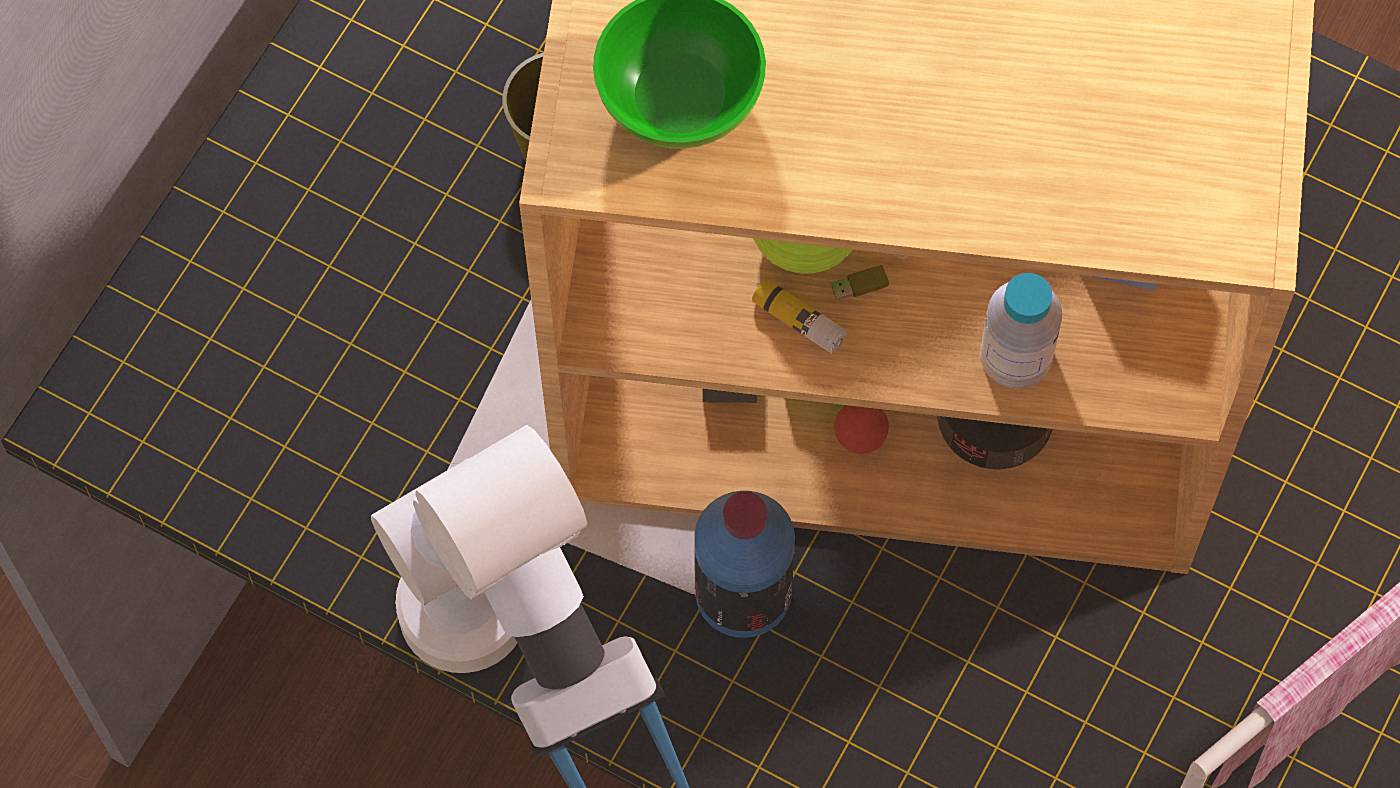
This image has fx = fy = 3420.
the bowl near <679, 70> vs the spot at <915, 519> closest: The bowl near <679, 70>
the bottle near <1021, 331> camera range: 2.19 meters
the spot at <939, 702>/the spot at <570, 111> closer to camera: The spot at <570, 111>
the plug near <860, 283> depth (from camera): 2.28 meters
